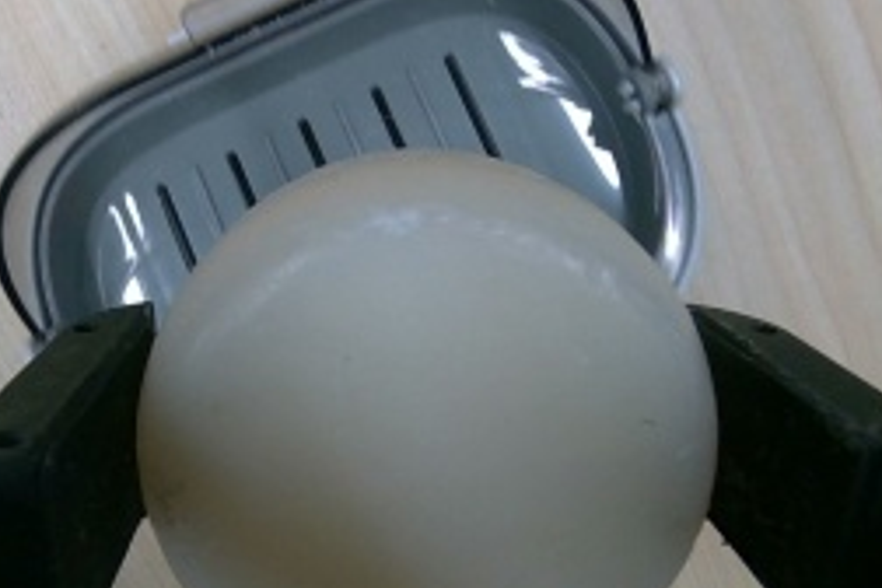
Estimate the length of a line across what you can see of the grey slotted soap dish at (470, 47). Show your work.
True size ≈ 15.3 cm
Edges: (24, 151), (673, 97)
Apparent size = sqrt((673 - 24)^2 + (151 - 97)^2) = 651 px
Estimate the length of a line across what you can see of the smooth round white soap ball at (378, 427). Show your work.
True size ≈ 6.2 cm
Edges: (141, 427), (712, 427)
Apparent size = 712 - 141 = 571 px
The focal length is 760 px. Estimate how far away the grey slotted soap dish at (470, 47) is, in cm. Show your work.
Distance = focal length * true size / apparent size = 760 * 15.3 / 651 = 17.9 cm
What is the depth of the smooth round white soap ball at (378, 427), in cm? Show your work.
Distance = focal length * true size / apparent size = 760 * 6.2 / 571 = 8.3 cm
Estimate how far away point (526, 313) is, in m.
0.07
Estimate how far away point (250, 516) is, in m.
0.08
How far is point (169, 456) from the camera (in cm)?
8.3
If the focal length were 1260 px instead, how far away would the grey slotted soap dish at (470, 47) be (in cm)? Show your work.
Distance = focal length * true size / apparent size = 1260 * 15.3 / 651 = 29.6 cm
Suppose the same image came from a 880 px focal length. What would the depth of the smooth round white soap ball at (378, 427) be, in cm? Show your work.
Distance = focal length * true size / apparent size = 880 * 6.2 / 571 = 9.6 cm
